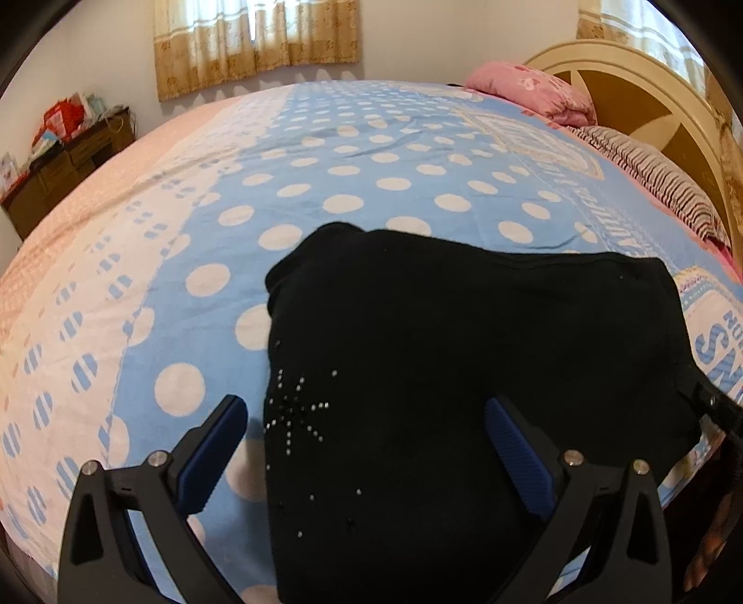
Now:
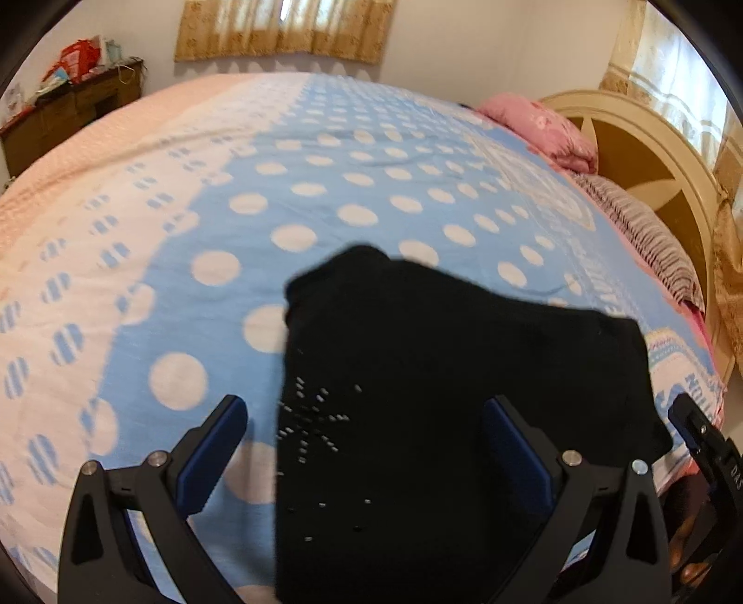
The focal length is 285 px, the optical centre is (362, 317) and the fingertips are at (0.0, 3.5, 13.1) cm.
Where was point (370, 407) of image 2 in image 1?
[354, 389]
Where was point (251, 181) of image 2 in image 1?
[238, 194]
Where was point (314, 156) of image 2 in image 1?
[298, 159]
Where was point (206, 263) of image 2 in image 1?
[199, 277]
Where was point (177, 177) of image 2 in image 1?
[170, 206]
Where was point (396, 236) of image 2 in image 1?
[384, 215]
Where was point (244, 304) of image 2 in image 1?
[235, 307]
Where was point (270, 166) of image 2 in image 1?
[256, 177]
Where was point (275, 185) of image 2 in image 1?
[261, 193]
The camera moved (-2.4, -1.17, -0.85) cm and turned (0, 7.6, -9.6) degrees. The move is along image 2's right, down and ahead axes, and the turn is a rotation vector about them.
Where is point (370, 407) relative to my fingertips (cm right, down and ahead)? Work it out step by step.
In image 1: (354, 389)
Lens distortion: small
With the camera's turn undone = (354, 389) rotated by (0, -7.6, 9.6) degrees = (304, 385)
Shift in x = 304 - 370 = -66 px
Pixels from centre = 304 - 362 = -58 px
Depth = (focal length · move right - pixels from centre · move ahead) / shift = (285 · (-2.4) - (-58) · (-0.85)) / (-66) = (-684 - 49.3) / (-66) = -733.3 / (-66) = 11.1 cm
Right of the camera = (x - centre x) · depth / focal length = (370 - 362) · 11.1 / 285 = 0.3 cm
Down from the camera = (y - centre y) · depth / focal length = (407 - 317) · 11.1 / 285 = 3.5 cm
Offset = (right, down, depth) - fingertips = (0.3, 3.5, 11.1) - (0.0, 3.5, 13.1) = (0.3, 0.0, -2.0) cm
If I closed now, would that point be between the fingertips? yes
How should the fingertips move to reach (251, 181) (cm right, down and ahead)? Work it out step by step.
In image 1: (238, 194)
Lens distortion: significant, but it mostly cancels in the depth
With the camera's turn undone = (238, 194) rotated by (0, -7.6, 9.6) degrees = (215, 162)
Shift in x = 215 - 251 = -36 px
Pixels from centre = 215 - 362 = -147 px
Depth = (focal length · move right - pixels from centre · move ahead) / shift = (285 · (-2.4) - (-147) · (-0.85)) / (-36) = (-684 - 124.95) / (-36) = -808.95 / (-36) = 22.5 cm
Right of the camera ≈ -10.1 cm
Down from the camera ≈ -12.4 cm
Offset = (right, down, depth) - fingertips = (-10.1, -12.4, 22.5) - (0.0, 3.5, 13.1) = (-10.1, -15.9, 9.4) cm
If I closed now, would that point be between the fingertips? no
